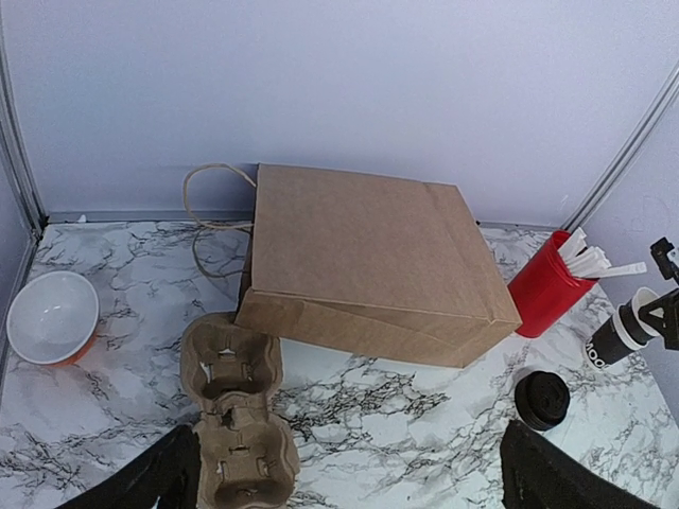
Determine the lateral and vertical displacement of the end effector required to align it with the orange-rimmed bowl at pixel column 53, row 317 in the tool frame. Left: 34.5 centimeters; down: 10.6 centimeters
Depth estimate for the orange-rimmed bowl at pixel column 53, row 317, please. Around 32.1 centimeters
